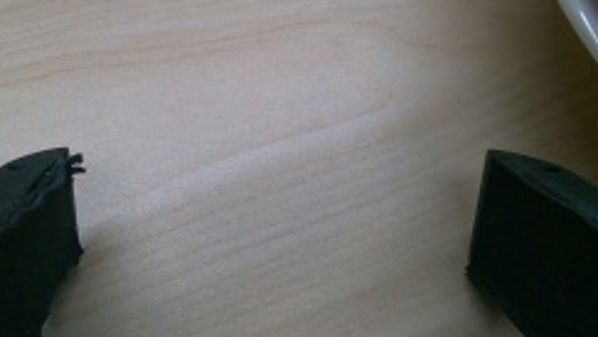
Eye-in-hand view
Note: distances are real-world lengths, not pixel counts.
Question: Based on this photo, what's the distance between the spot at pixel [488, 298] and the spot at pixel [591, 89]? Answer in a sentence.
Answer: The spot at pixel [591, 89] lies at a distance from the spot at pixel [488, 298] of about 0.062 m.

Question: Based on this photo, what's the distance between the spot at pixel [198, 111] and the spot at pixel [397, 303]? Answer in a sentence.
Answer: The spot at pixel [397, 303] lies at a distance from the spot at pixel [198, 111] of about 0.059 m.

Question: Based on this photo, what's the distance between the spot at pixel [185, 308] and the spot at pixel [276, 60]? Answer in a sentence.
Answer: The spot at pixel [276, 60] lies at a distance from the spot at pixel [185, 308] of about 0.063 m.

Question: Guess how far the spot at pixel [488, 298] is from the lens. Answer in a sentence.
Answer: The distance between the lens and the spot at pixel [488, 298] is 0.110 m.

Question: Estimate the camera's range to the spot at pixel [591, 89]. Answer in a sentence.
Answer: The camera is separated from the spot at pixel [591, 89] by 0.137 m.

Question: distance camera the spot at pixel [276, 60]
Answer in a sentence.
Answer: The camera is separated from the spot at pixel [276, 60] by 0.130 m.

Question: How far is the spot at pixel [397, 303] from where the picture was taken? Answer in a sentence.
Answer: The distance between the camera and the spot at pixel [397, 303] comes out to 0.107 m.

